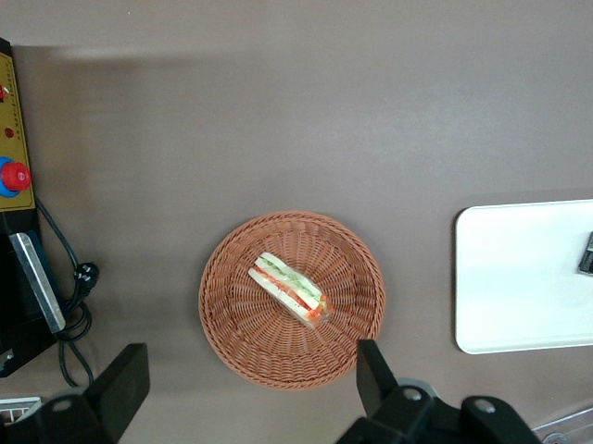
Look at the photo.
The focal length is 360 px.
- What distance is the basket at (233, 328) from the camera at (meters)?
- around 0.605 m
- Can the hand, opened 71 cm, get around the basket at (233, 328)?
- yes
